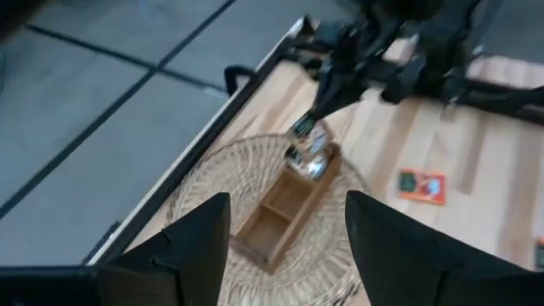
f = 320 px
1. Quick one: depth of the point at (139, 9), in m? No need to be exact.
Looks like 2.74 meters.
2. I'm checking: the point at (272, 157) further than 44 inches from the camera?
No
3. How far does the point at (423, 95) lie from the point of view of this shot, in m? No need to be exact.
About 0.72 meters.
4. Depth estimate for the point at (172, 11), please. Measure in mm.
The point at (172, 11) sits about 2671 millimeters away.
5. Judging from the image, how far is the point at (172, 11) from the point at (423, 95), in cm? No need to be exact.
253 centimeters or so.
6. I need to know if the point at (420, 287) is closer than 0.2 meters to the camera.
Yes
